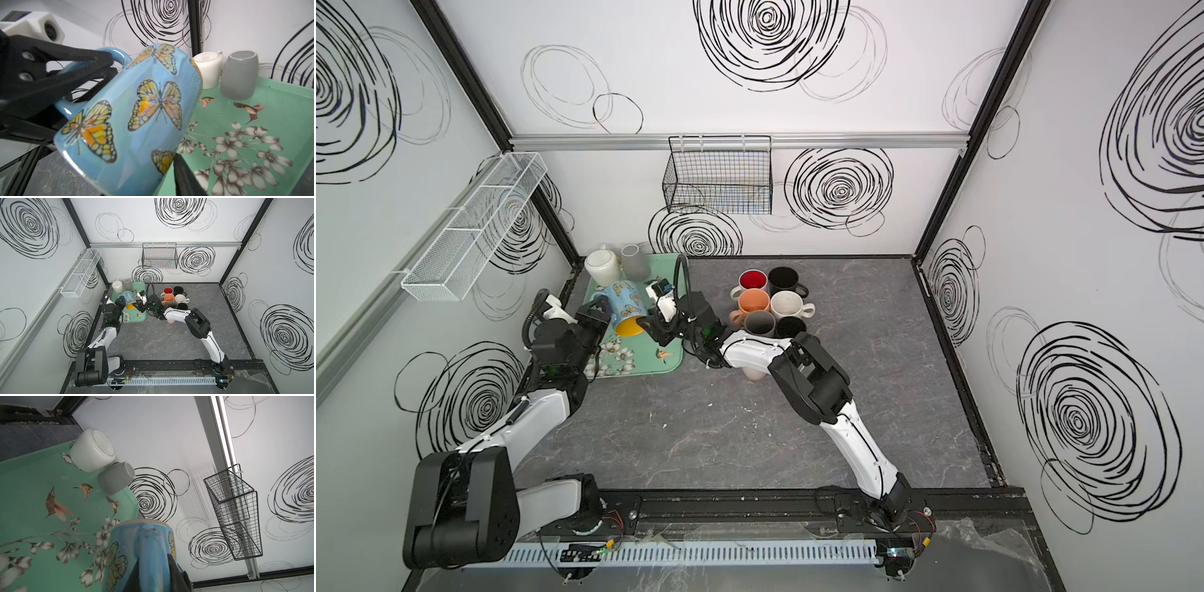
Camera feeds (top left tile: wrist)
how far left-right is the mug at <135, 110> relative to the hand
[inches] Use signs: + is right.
-0.4
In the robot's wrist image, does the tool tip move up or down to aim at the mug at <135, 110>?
up
